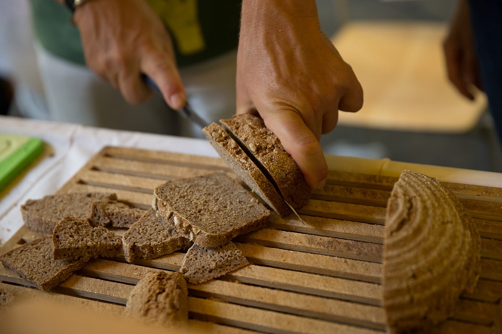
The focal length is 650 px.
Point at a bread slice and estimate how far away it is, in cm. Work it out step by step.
Position in the image: (210, 209)
Endpoints: (157, 198), (267, 219)
Span in pixels = √((267 − 157)² + (219 − 198)²) = 112 px
Physical span ≈ 9.9 cm
Distance from the camera = focal length × physical span / span in pixels = 650 × 9.9 / 112 = 57.5 cm
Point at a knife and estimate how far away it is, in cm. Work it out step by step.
Position in the image: (183, 110)
Endpoints: (142, 76), (205, 126)
Span in pixels = √((205 − 142)² + (126 − 76)²) = 80 px
Physical span ≈ 8.5 cm
Distance from the camera = focal length × physical span / span in pixels = 650 × 8.5 / 80 = 69.1 cm
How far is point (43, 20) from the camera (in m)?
0.781
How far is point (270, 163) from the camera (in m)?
0.552
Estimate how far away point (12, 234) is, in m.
0.601
